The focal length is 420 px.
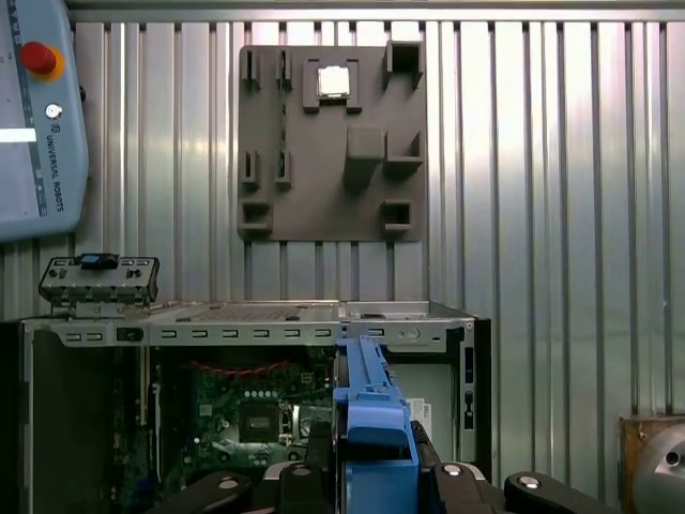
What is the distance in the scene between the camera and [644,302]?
47.9 centimetres

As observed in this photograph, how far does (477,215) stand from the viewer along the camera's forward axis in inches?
18.77

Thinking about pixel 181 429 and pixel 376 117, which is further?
pixel 376 117

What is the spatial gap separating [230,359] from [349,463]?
0.695ft

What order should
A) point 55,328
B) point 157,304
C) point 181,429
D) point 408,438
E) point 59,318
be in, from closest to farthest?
point 408,438 < point 55,328 < point 59,318 < point 181,429 < point 157,304

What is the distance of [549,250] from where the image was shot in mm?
477

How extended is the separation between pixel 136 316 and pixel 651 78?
60.1 centimetres

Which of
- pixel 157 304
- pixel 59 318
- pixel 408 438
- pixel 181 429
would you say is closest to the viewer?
pixel 408 438

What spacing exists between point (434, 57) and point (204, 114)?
0.268m

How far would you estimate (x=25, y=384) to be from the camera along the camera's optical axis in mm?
303

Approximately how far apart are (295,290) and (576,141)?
0.362m

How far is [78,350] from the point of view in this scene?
383 millimetres

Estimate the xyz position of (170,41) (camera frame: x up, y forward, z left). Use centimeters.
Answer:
(24.9, 47.4, 19.4)

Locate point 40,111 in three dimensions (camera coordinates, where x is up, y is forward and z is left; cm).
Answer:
(15.5, 43.3, 31.3)

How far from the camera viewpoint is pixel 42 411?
31.8 centimetres

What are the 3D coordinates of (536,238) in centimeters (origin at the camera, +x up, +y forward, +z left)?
(2.7, 47.7, -22.0)

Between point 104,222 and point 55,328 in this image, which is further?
point 104,222

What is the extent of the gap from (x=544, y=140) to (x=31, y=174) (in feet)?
1.831

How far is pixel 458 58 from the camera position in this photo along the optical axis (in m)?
0.481

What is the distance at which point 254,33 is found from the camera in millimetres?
475

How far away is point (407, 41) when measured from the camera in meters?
0.434

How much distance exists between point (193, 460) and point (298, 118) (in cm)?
38.8

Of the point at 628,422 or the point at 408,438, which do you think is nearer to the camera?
the point at 408,438
